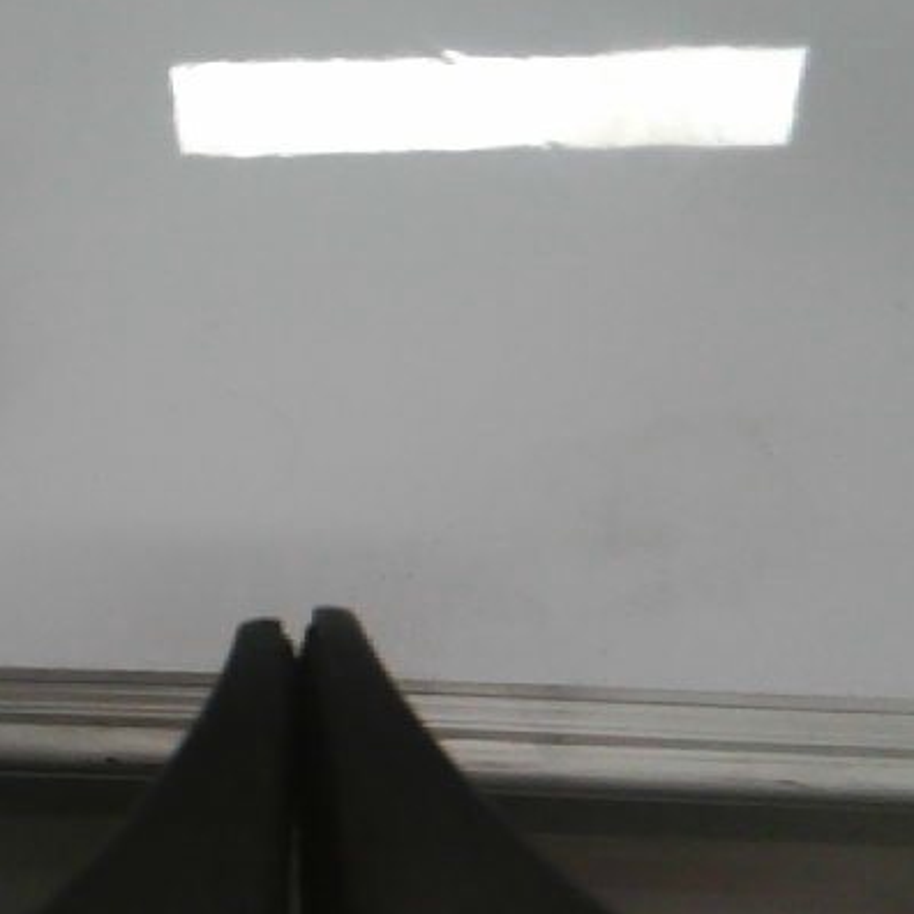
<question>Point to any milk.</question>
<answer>Not in the image.</answer>
<question>How much do the fingers need to go left or right to get in line with the rail at (712, 730)? Answer in cm. Roughly is fine. Number only. Use signs: + is left.</question>
<answer>-8</answer>
